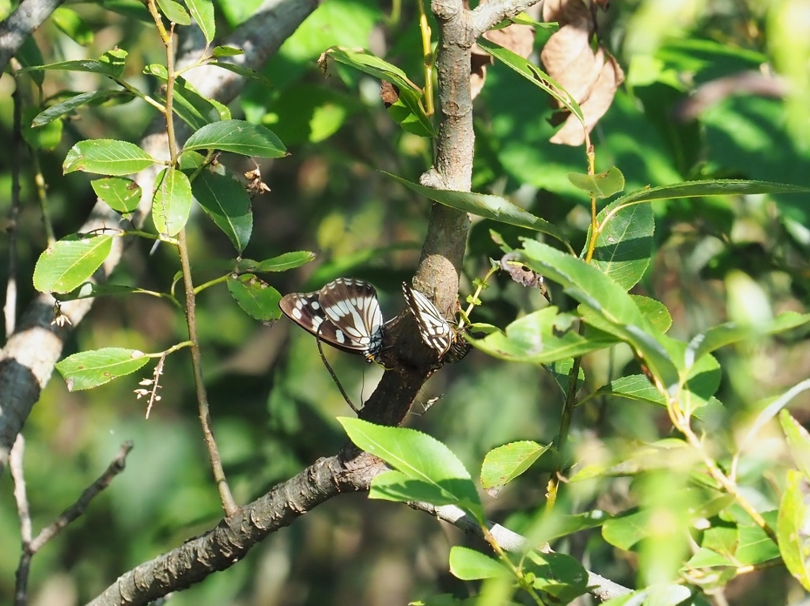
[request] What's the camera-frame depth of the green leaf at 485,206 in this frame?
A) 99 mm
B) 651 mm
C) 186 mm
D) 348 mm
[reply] B
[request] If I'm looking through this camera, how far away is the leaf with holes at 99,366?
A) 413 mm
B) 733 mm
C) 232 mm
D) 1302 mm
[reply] B
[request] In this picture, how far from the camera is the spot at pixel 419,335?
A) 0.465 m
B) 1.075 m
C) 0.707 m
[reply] C
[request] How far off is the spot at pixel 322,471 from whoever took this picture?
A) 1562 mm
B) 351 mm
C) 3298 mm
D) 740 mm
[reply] D
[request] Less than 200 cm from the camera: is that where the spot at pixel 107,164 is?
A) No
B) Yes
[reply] B
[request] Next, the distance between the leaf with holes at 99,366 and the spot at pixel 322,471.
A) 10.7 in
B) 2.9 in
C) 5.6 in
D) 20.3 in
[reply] C
